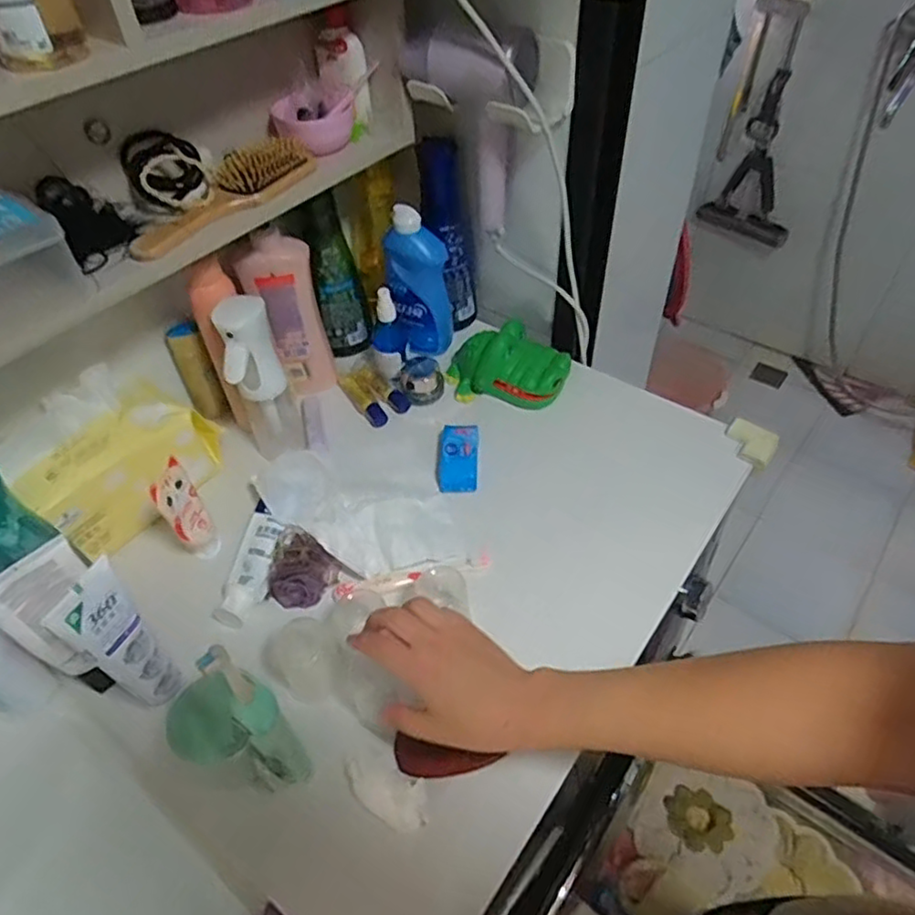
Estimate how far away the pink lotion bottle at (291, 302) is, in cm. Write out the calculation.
Endpoints: (259, 232), (321, 392)
Real size ~ 19.9 cm
Size in pixels = sqrt((321 - 259)**2 + (392 - 232)**2) = 172 px
Focal length ~ 650 px
Depth = focal length * real size / size in pixels = 650 * 19.9 / 172 = 75.2 cm
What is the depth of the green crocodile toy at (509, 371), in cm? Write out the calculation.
Endpoints: (447, 368), (571, 368)
Real size ~ 15.1 cm
Size in pixels = 571 - 447 = 124 px
Depth = focal length * real size / size in pixels = 650 * 15.1 / 124 = 79.2 cm
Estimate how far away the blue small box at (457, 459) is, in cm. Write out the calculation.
Endpoints: (458, 425), (456, 493)
Real size ~ 7.6 cm
Size in pixels = sqrt((458 - 456)**2 + (493 - 425)**2) = 68 px
Depth = focal length * real size / size in pixels = 650 * 7.6 / 68 = 72.6 cm
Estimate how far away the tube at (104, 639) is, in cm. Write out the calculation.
Endpoints: (71, 588), (181, 688)
Real size ~ 11.3 cm
Size in pixels = sqrt((181 - 71)**2 + (688 - 588)**2) = 149 px
Depth = focal length * real size / size in pixels = 650 * 11.3 / 149 = 49.3 cm
